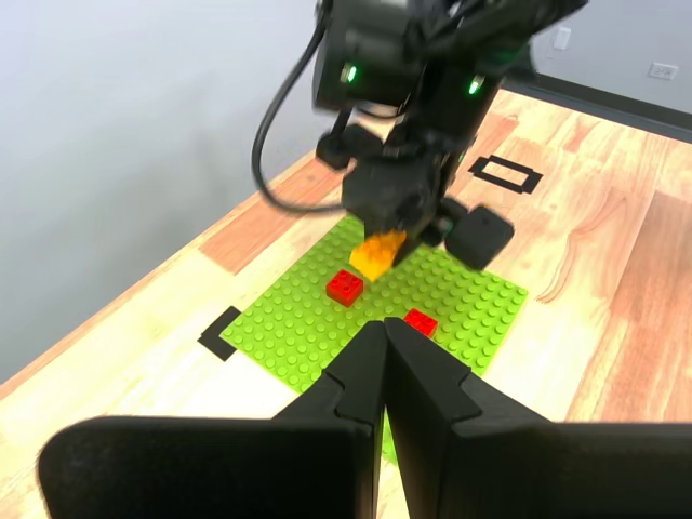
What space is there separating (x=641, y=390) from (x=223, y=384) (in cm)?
41.4

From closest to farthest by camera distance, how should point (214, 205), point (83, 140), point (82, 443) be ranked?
1. point (82, 443)
2. point (83, 140)
3. point (214, 205)

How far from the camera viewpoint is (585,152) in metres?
0.676

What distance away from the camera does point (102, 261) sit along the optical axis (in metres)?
1.085

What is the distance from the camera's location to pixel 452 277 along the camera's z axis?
0.515 metres

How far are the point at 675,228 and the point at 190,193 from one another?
1.106m

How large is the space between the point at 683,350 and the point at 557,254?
16.3 cm

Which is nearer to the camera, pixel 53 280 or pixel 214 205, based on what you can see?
pixel 53 280

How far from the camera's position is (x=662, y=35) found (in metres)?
2.189

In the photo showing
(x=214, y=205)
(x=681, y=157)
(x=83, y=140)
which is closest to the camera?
(x=681, y=157)

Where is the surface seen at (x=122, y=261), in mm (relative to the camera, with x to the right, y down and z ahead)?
(-589, 7, 1132)

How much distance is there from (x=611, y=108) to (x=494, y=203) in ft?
8.170

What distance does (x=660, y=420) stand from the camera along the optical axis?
0.392 meters

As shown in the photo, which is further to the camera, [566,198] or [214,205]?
[214,205]

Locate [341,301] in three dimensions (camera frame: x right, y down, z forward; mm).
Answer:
(-2, 49, 488)

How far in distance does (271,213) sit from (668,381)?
498 millimetres

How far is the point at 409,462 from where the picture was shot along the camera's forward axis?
7.9 centimetres

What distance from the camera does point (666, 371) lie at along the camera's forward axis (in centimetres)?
42.3

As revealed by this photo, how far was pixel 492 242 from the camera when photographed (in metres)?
0.333

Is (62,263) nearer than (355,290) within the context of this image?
No

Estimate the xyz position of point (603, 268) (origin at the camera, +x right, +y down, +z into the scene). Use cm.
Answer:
(31.8, 1.2, 51.5)

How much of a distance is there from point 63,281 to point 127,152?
1.145 ft

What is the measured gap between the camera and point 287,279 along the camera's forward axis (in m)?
0.518
